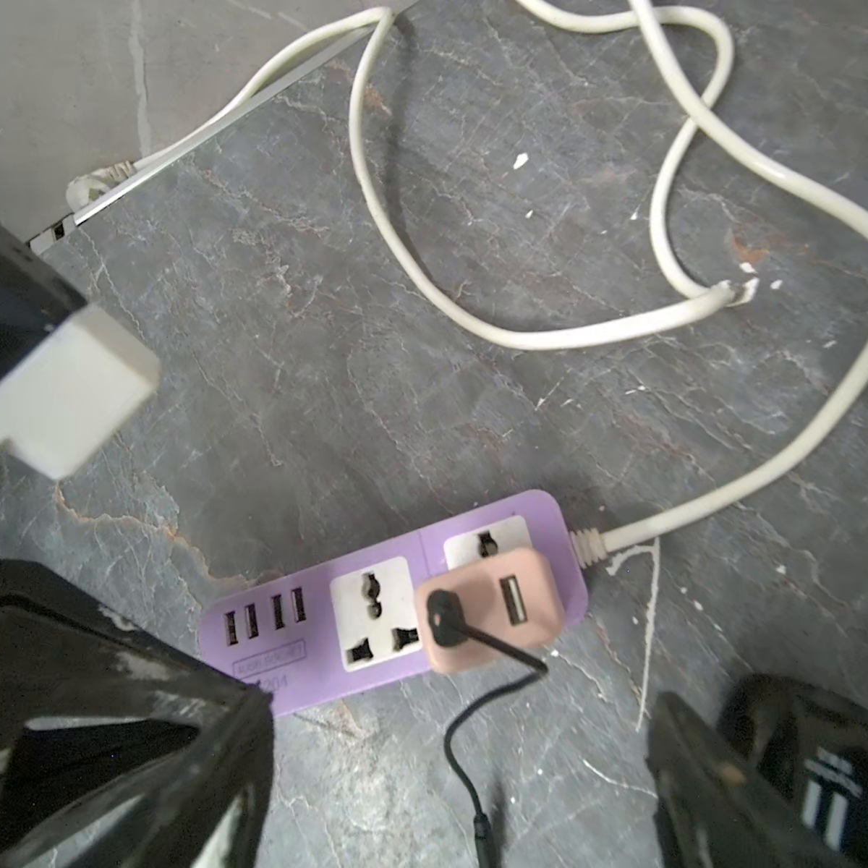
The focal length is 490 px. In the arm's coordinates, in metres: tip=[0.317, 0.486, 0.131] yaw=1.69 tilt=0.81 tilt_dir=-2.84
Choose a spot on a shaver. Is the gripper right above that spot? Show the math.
Shaver: at (826, 775)
Going straight down, the gripper lands at: (519, 660)
Error right in the picture ≈ 0.096 m
Error up in the picture ≈ -0.026 m
Picture right, in the arm's axes = (cos(yaw), sin(yaw)) = (cos(1.69), sin(1.69)) = (-0.119, 0.993)
Picture up, in the arm's axes = (-sin(yaw), cos(yaw)) = (-0.993, -0.119)
Move = error right * picture right + error up * picture up = 0.096 * (-0.119, 0.993) + (-0.026) * (-0.993, -0.119) = (0.014, 0.098) m
Goal = tip + move = (0.317, 0.486) + (0.014, 0.098) = (0.331, 0.584) m
Distance to move = sqrt(0.014^2 + 0.098^2) = 0.099 m
Lined up (within 0.02 m)? 0.099 >= 0.02, so no
